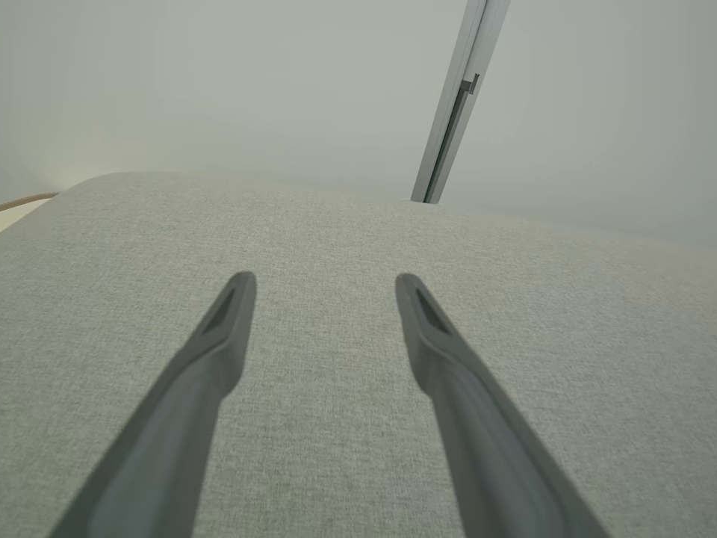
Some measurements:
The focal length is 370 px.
Input: Need to know the nearer one: the spot at pixel (588,328) or the spot at pixel (403,120).
Output: The spot at pixel (588,328).
Input: Estimate depth: the spot at pixel (379,372). Give it in millimeters. Roughly is fine.
Output: 238 mm.
Input: Distance from camera: which is greater, the spot at pixel (449,67) or the spot at pixel (594,344)?
Output: The spot at pixel (449,67).
Input: How far is the spot at pixel (712,243) from where the picture was taken? Give it in millimeters. Roughly is fine.
Output: 867 mm.
Input: Let me know whether the spot at pixel (400,226) is farther from the camera than 300 mm.
Output: Yep.
Input: How far would I have to move to get from the spot at pixel (379,372) to the spot at pixel (588,328) in a straight line? Give it in millimeters. Roughly is fine.
Output: 189 mm.
